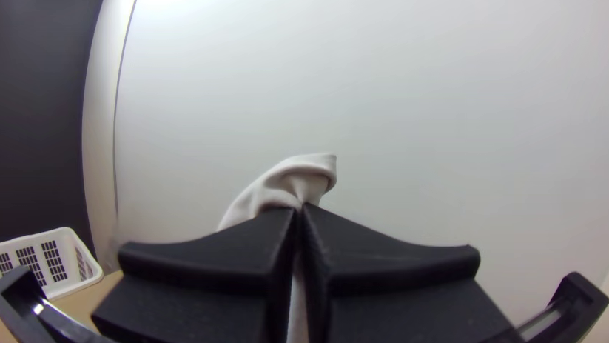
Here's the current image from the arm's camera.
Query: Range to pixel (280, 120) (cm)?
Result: 55.8 cm
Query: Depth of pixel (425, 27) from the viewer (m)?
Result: 0.407 m
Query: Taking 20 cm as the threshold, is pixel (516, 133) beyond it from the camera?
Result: Yep
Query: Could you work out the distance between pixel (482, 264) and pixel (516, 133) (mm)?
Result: 284 mm
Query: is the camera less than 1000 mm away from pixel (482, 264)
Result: Yep
